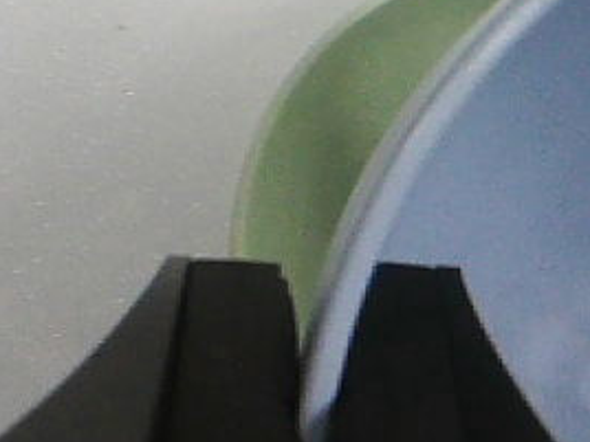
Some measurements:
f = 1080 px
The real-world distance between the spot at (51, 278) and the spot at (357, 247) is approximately 19 centimeters.
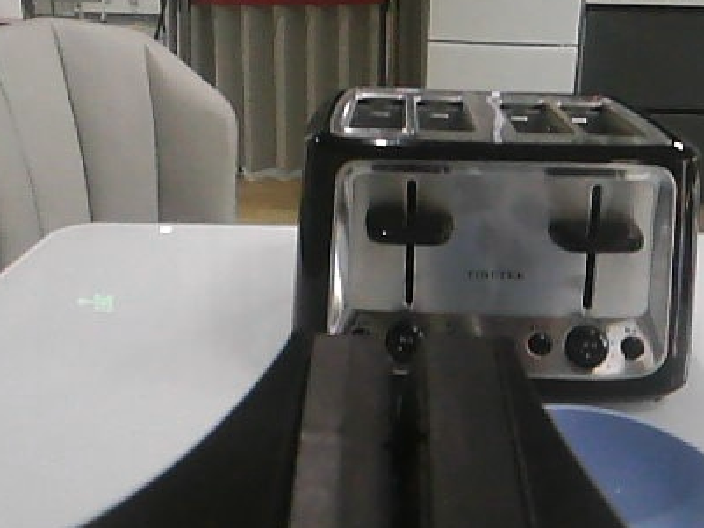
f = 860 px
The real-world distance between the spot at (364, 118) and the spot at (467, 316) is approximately 17 centimeters.
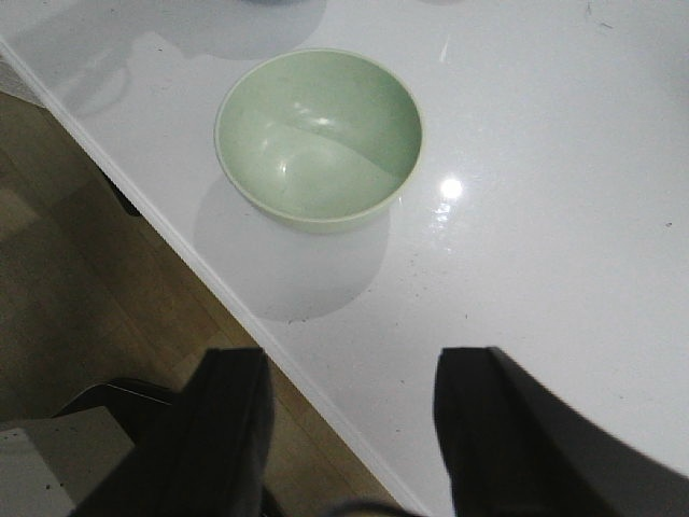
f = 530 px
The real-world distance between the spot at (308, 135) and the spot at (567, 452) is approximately 36 centimeters.
